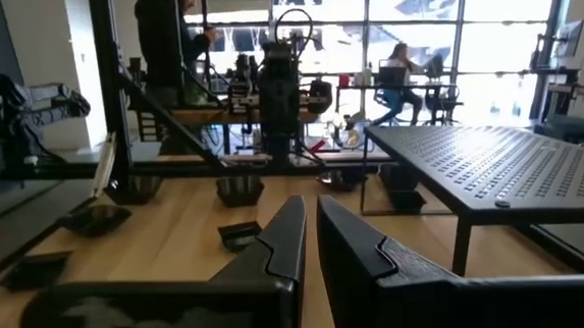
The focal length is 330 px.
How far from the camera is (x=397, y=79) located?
150.72 inches

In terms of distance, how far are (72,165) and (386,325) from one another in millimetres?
905

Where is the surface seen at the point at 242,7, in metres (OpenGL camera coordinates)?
(-0.613, 1.916, -4.016)

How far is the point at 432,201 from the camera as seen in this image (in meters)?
0.624

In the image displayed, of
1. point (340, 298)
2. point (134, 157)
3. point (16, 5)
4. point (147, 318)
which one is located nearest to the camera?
point (147, 318)

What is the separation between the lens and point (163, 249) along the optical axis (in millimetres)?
468

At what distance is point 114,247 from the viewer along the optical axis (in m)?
0.474

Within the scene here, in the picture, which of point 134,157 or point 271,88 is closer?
point 271,88

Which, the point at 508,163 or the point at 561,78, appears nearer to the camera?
the point at 508,163

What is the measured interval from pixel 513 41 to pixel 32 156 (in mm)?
4737

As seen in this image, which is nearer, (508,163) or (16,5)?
(508,163)

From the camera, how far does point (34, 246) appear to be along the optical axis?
47.5 cm

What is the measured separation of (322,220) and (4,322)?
1.349ft

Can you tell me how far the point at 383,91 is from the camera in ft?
12.414

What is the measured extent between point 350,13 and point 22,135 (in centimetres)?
392.7

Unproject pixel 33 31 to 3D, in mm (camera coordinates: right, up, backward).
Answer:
(-2531, 1299, -3146)

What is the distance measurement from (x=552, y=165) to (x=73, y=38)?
401.7 centimetres

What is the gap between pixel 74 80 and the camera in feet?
10.870

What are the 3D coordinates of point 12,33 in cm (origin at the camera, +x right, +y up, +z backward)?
(-272.1, 127.5, -313.3)

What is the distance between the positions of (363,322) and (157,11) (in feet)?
6.871

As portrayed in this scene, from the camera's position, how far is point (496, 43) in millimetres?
3941

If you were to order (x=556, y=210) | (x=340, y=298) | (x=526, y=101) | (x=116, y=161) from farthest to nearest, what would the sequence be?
(x=526, y=101) → (x=116, y=161) → (x=556, y=210) → (x=340, y=298)

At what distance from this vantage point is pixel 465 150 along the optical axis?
38.6 cm
